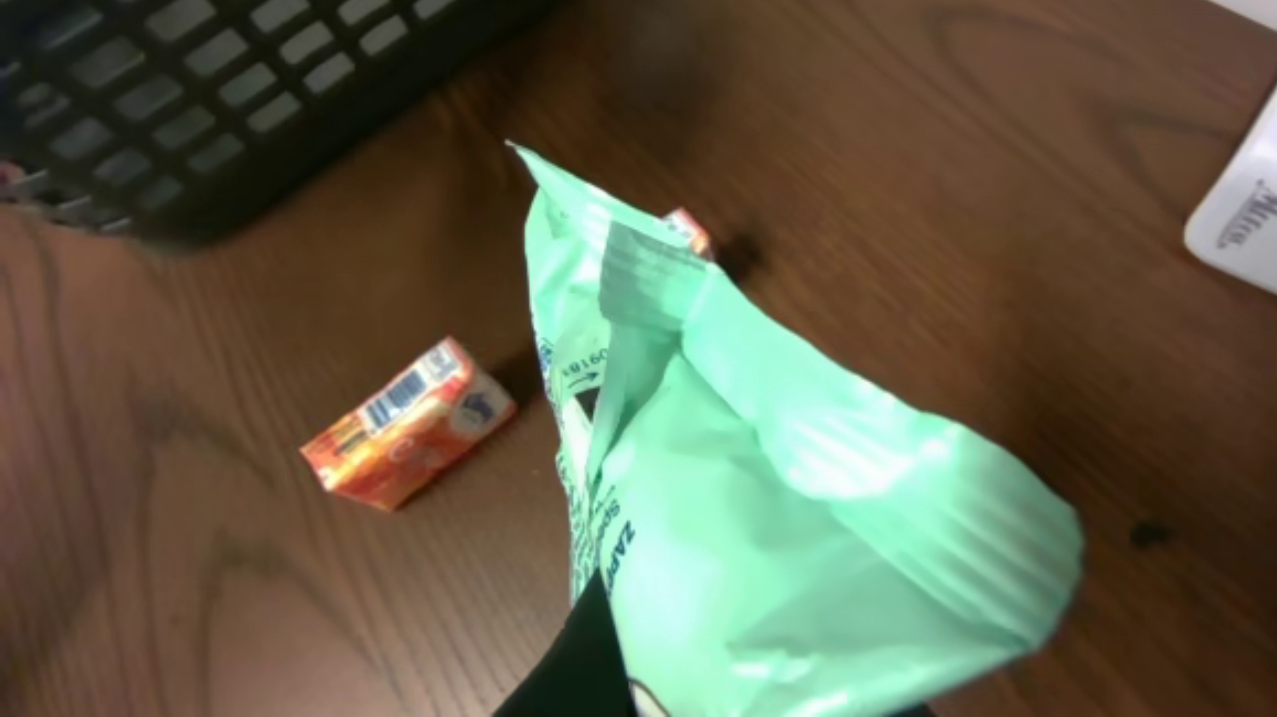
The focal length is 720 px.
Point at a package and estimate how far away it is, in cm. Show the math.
Position in the image: (444, 404)
Edges: (332, 490), (484, 373)
Span in pixels = √((484 − 332)² + (490 − 373)²) = 192 px
Physical span ≈ 7.3 cm
Depth = focal length × physical span ÷ span in pixels = 720 × 7.3 ÷ 192 = 27.4 cm
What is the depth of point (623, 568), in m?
0.07
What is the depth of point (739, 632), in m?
0.06
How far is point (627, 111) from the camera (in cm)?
41.4
